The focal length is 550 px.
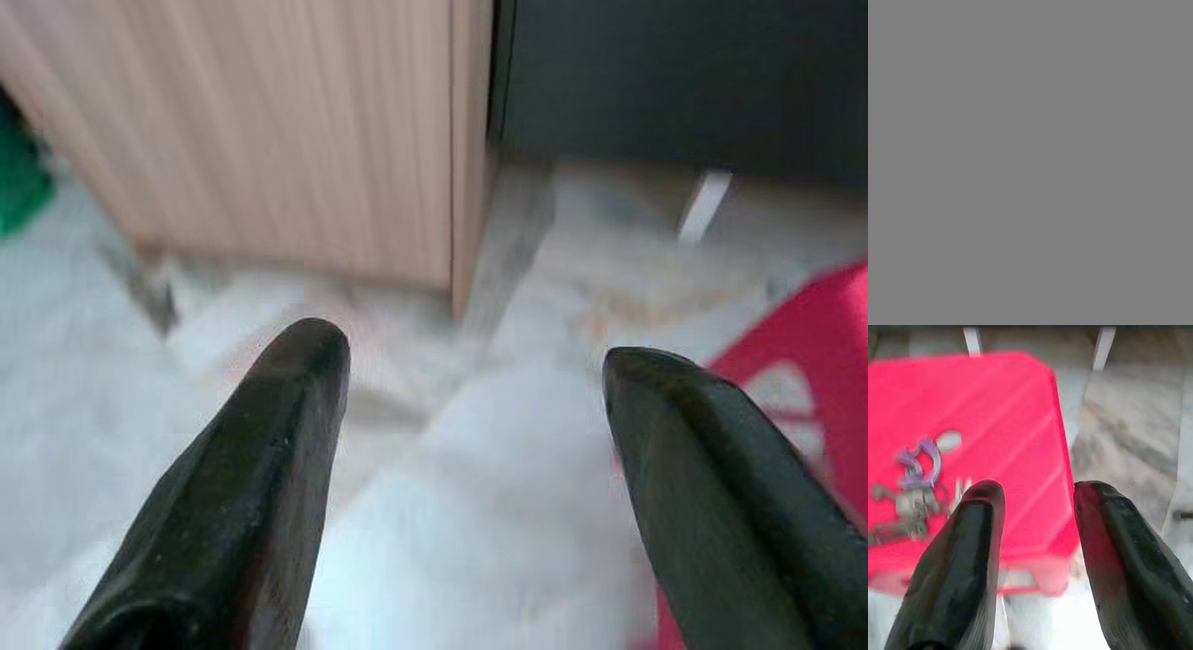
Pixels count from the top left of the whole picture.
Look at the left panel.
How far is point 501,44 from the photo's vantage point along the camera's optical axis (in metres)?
0.689

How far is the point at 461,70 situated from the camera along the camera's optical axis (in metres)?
0.555

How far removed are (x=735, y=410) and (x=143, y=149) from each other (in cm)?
84.2

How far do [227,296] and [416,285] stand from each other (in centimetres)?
33.6

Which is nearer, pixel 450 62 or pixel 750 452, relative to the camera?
pixel 750 452

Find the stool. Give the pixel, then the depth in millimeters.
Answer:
(814, 367), 403 millimeters

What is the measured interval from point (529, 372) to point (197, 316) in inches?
22.04

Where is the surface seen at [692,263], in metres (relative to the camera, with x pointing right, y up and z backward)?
(0.446, 0.102, -0.976)

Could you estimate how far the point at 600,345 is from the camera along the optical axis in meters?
0.888

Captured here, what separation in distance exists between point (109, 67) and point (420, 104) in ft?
1.221

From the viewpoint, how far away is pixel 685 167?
0.784 metres

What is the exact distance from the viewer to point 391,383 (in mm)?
858

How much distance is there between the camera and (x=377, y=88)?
0.585 meters

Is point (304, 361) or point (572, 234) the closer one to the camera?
point (304, 361)

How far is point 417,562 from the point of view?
711 mm

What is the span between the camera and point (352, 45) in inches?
21.60

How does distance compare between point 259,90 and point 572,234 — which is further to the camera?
point 572,234

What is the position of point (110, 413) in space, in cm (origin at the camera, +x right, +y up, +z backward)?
(-50.3, -14.2, -84.0)
